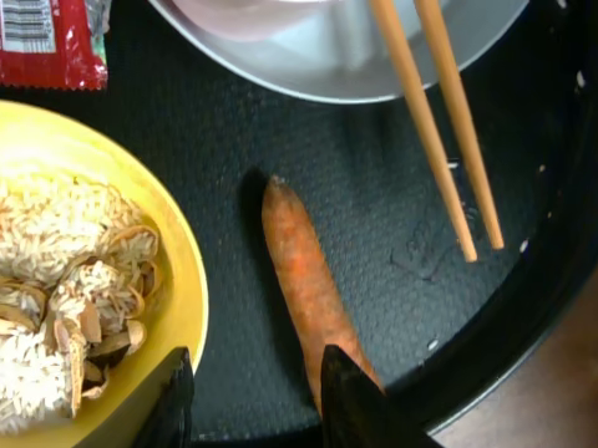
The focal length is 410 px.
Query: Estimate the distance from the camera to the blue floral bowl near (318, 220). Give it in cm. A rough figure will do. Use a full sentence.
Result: I don't see any blue floral bowl in this image.
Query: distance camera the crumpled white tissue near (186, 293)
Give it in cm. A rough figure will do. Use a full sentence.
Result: There isn't a crumpled white tissue in this view.
Query: Work out how far the smooth yellow bowl near (175, 269) is from the camera's viewpoint. Give it in cm. A rough figure will do. Use a full sentence.
Result: The distance between the lens and the smooth yellow bowl near (175, 269) is 15 cm.
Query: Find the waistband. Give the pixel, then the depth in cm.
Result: I don't see any waistband in this image.
